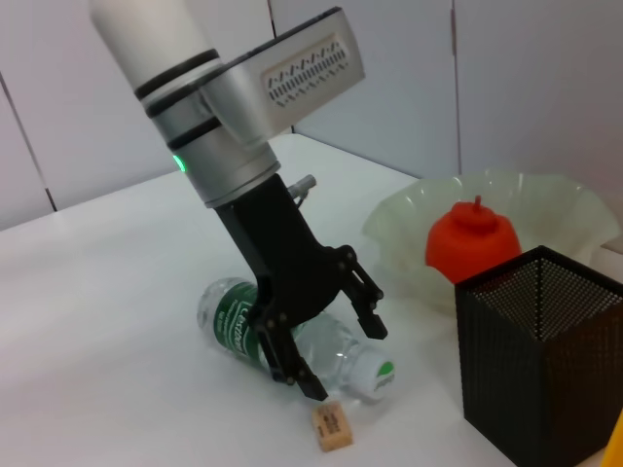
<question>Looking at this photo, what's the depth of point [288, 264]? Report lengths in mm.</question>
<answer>373 millimeters.</answer>
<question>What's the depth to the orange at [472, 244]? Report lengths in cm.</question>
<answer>51.4 centimeters.</answer>
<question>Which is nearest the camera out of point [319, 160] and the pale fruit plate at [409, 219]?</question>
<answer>The pale fruit plate at [409, 219].</answer>
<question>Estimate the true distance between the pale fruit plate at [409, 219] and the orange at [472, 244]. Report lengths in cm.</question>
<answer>9.5 centimeters.</answer>
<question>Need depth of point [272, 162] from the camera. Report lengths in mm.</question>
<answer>361 millimeters.</answer>
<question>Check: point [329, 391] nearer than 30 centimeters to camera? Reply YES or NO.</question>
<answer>NO.</answer>
